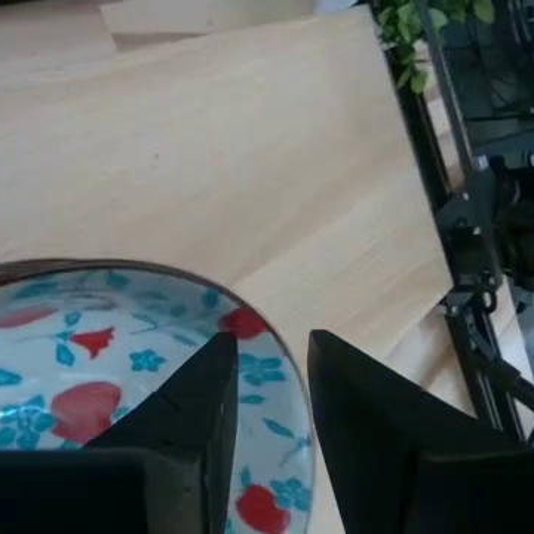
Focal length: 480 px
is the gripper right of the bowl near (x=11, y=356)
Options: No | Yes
Yes
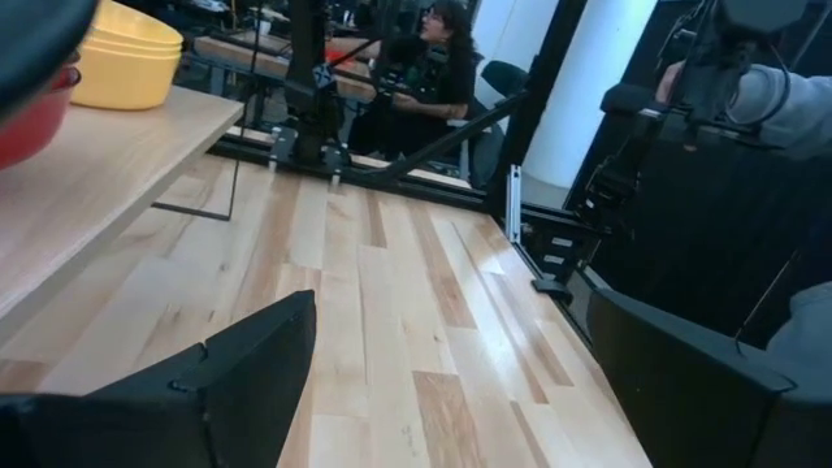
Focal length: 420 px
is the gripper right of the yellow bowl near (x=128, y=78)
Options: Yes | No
Yes
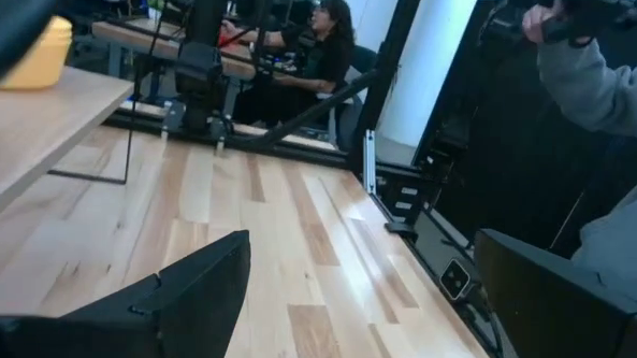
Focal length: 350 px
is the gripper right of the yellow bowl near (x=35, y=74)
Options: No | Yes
Yes
